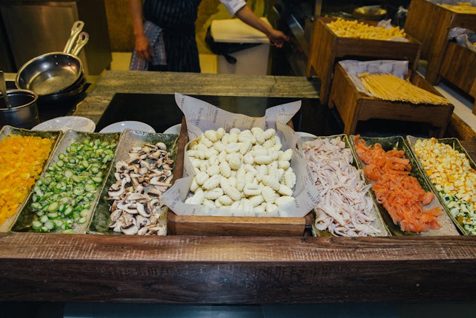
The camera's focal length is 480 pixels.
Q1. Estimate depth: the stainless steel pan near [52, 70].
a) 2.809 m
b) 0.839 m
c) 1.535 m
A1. c)

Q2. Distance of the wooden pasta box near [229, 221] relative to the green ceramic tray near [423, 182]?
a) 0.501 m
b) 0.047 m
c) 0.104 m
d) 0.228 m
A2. a)

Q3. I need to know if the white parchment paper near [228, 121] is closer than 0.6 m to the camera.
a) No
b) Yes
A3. a)

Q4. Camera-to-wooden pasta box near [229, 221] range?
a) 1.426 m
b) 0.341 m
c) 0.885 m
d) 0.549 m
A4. c)

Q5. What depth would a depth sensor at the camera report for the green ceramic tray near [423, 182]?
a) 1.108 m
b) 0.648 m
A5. a)

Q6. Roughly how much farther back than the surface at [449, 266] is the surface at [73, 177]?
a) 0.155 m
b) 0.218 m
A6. b)

